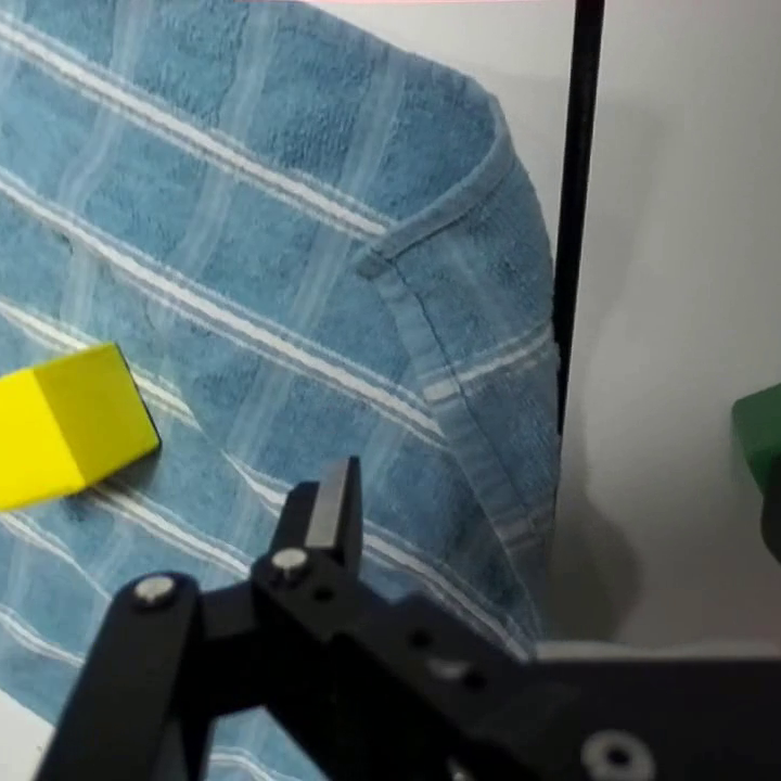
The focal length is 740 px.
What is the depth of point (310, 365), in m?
0.284
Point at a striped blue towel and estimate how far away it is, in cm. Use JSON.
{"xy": [190, 180], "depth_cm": 27.9}
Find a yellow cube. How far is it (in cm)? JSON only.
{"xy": [55, 426], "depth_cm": 27.4}
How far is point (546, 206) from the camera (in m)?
0.245
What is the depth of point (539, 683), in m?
0.082
